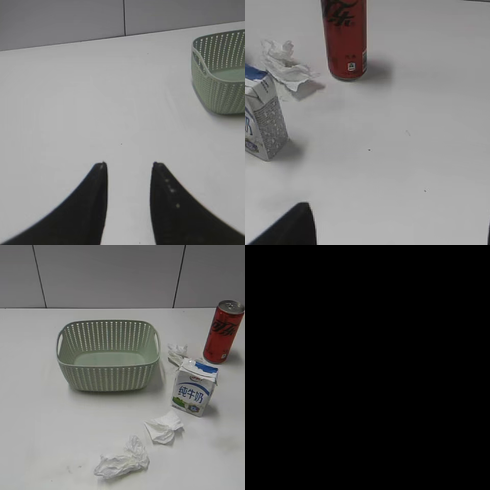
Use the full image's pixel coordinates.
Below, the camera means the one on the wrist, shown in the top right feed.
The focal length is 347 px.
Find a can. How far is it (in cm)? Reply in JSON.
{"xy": [345, 37], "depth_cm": 43.9}
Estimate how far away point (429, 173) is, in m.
0.405
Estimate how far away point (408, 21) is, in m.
0.594
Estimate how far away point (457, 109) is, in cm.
47.5
